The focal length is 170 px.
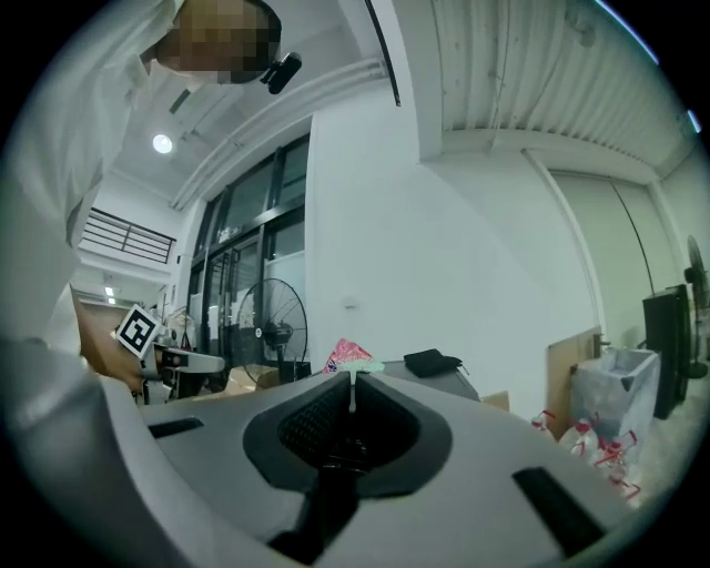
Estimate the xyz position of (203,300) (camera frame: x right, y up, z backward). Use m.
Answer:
(-2.773, -0.269, -2.432)

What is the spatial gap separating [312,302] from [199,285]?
129.12 inches

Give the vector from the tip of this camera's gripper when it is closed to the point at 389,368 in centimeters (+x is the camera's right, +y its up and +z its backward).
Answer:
(15.3, -30.1, -55.3)

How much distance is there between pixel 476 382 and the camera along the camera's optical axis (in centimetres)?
86.6

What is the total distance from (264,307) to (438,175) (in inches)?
87.36

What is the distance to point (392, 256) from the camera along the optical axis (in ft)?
3.98

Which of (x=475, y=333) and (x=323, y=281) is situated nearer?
(x=475, y=333)

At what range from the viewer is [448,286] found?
3.441ft

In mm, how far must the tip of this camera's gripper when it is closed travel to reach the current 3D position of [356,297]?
1138

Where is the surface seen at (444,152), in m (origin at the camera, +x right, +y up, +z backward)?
(0.837, 1.255, -1.224)

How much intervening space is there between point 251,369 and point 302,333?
66.3 cm

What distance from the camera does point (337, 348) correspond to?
27.78 inches

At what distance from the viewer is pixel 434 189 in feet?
3.94

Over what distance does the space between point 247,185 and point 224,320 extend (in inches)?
109.09

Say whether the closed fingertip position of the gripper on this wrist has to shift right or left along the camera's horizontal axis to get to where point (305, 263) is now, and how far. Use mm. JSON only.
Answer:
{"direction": "left", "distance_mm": 432}

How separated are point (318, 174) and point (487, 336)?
214.5cm

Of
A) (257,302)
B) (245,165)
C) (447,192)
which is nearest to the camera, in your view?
(447,192)

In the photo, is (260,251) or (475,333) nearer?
(475,333)

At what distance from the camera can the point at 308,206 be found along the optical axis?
157.1cm

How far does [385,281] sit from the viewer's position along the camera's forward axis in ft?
3.92

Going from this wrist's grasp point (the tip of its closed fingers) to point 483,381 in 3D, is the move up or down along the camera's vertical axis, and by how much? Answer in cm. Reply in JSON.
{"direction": "down", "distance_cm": 57.7}

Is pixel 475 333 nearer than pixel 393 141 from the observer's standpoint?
Yes

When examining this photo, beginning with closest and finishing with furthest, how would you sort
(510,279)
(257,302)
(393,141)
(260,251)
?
(510,279) → (393,141) → (257,302) → (260,251)

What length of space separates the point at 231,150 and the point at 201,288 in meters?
3.12

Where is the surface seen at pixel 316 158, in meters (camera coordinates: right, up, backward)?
(-0.472, 1.552, -1.726)

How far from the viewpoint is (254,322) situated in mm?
1875

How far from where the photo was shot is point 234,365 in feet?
6.35
